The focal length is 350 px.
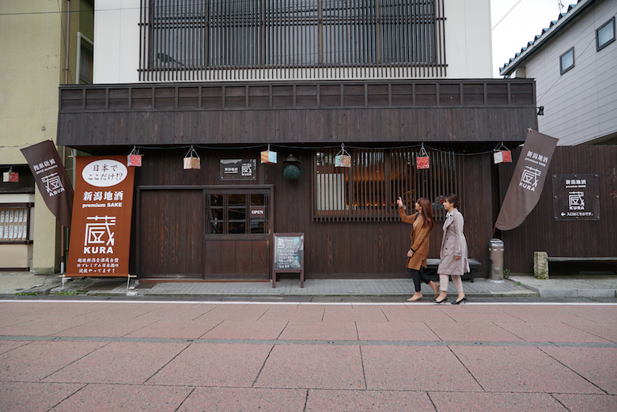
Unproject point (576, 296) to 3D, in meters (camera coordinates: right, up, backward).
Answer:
(5.81, -1.96, -7.57)

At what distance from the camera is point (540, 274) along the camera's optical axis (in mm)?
8820

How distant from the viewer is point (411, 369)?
3752mm

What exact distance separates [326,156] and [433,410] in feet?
23.8

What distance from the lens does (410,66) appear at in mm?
9742

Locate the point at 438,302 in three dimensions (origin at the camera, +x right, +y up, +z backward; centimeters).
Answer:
(255, -189, -683)

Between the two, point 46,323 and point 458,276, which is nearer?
point 46,323

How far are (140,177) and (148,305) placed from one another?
4.08 metres

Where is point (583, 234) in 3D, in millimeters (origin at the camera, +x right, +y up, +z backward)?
(7348, -761, -9320)

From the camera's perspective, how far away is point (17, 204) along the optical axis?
10805mm

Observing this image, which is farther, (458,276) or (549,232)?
(549,232)

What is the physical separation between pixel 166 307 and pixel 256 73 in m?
6.66

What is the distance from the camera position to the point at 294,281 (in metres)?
9.30

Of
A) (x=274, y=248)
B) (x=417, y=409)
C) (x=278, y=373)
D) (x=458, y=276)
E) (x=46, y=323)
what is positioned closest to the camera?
(x=417, y=409)

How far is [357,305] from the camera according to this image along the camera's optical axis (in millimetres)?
6863

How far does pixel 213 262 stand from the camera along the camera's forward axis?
931 cm

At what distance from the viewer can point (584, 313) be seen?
239 inches

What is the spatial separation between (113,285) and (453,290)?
8374 millimetres

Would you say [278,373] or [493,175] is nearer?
[278,373]

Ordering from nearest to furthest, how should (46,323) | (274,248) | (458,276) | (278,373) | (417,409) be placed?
1. (417,409)
2. (278,373)
3. (46,323)
4. (458,276)
5. (274,248)

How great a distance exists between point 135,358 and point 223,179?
604 cm

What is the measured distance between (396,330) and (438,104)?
618 centimetres

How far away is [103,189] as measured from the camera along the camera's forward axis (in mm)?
9281
